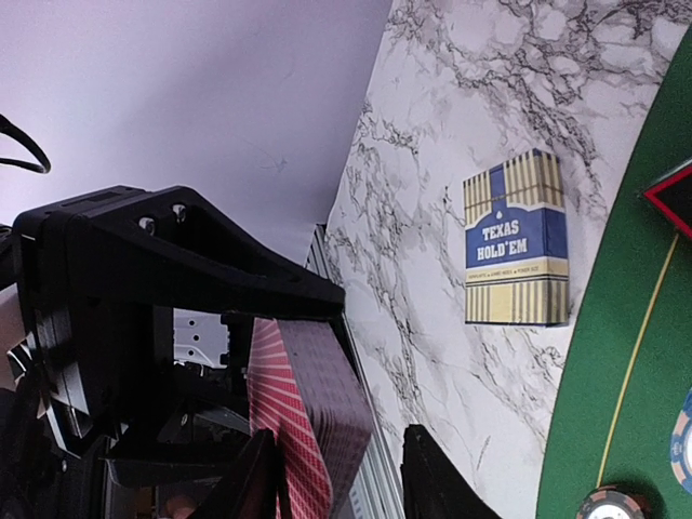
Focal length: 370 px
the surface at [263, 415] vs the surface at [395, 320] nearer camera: surface at [263, 415]
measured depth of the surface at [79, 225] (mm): 80
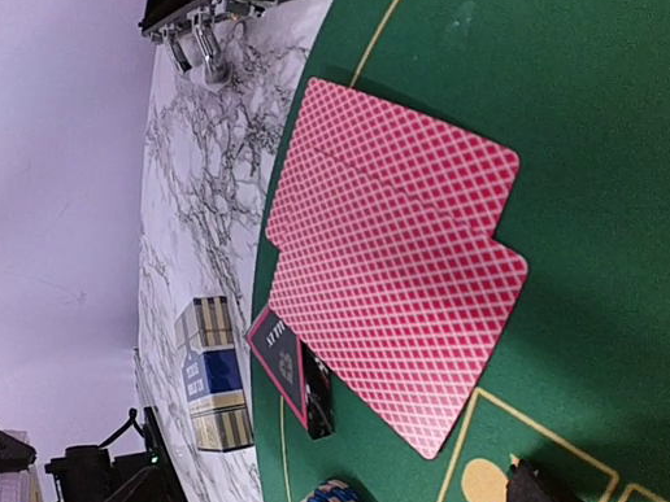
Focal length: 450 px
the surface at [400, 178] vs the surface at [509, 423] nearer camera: surface at [509, 423]
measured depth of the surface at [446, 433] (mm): 111
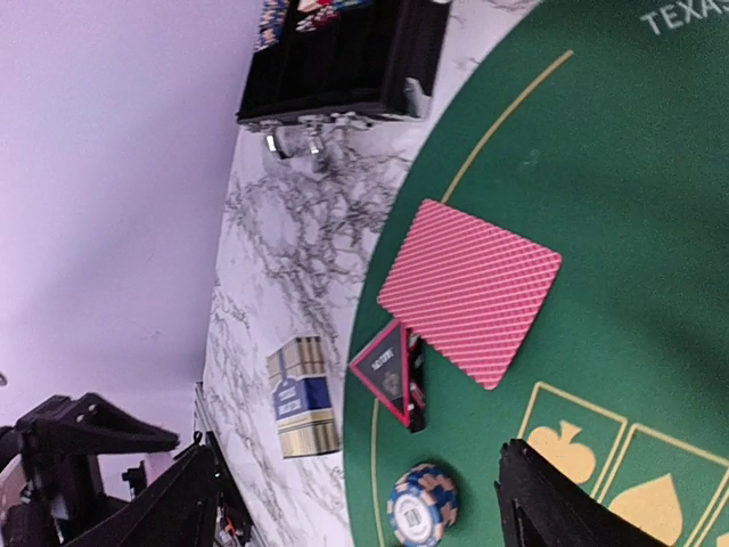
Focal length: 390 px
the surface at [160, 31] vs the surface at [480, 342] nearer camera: surface at [480, 342]
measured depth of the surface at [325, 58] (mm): 296
